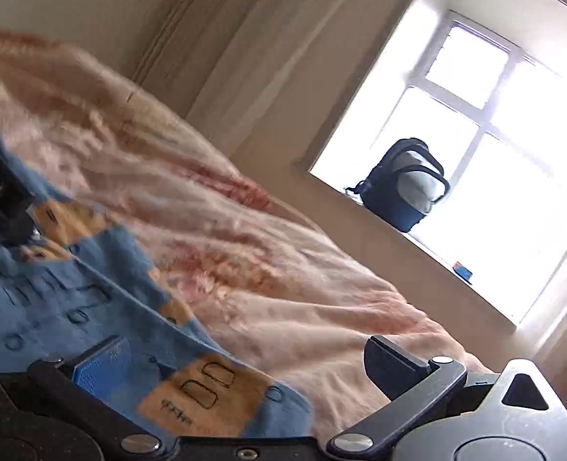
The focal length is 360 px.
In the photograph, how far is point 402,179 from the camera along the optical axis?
66.35 inches

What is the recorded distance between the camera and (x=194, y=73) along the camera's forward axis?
1.948 m

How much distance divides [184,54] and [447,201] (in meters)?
1.822

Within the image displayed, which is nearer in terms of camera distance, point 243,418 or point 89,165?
point 243,418

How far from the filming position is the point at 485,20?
203.3cm

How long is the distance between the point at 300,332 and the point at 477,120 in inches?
94.84

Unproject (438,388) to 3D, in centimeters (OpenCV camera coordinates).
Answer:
(3.8, 3.7, 7.6)

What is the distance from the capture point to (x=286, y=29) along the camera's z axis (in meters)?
1.684

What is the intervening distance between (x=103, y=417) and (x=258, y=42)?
6.592 feet

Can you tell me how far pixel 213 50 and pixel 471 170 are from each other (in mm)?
1743

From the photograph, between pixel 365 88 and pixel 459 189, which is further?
pixel 459 189

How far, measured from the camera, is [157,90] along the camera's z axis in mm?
2020

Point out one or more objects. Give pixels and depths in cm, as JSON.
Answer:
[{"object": "backpack", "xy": [403, 183], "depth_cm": 168.4}, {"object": "bedspread", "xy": [291, 295], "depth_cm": 33.1}, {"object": "pants", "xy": [0, 305], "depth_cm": 12.4}]

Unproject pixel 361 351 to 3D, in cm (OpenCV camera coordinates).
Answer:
(6.8, 10.1, 29.7)

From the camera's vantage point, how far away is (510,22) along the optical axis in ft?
6.075

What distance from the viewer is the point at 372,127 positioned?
2.185m

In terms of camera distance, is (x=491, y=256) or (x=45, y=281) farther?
(x=491, y=256)

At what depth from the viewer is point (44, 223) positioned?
0.674 ft
